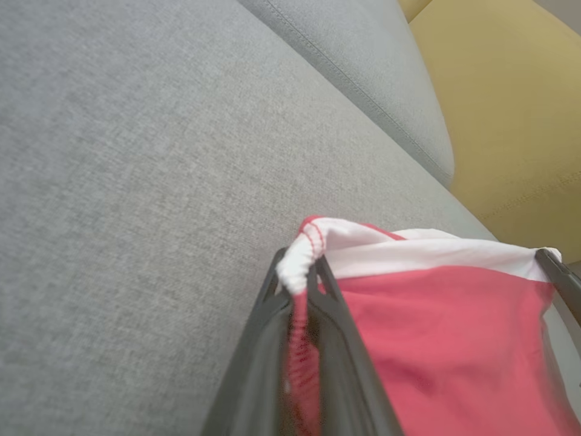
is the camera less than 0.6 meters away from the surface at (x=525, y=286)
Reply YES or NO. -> YES
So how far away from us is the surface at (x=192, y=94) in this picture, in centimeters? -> 15.0 centimeters, roughly.
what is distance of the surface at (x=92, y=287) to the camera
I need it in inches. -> Close to 3.4 inches.
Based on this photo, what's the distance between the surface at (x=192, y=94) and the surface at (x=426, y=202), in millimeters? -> Approximately 225 millimeters.
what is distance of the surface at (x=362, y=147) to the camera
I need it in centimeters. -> The surface at (x=362, y=147) sits about 25.0 centimeters away.
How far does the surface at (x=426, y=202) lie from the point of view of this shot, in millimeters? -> I'd estimate 279 millimeters.
